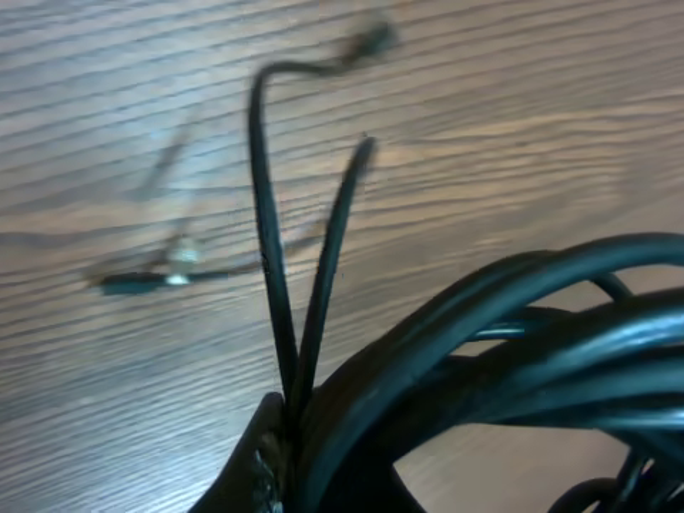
Report the depth value at pixel 131,452. (in cm)
Answer: 20.7
how far is pixel 596,411 from pixel 127,329 in real life
(in cm)
Answer: 18.2
How far is pixel 131,39 from where the picture was taken, in cm?
Answer: 18.7
Estimate how far pixel 131,452 lies from pixel 167,463 in the physical scene. (in cm)
Answer: 1.8
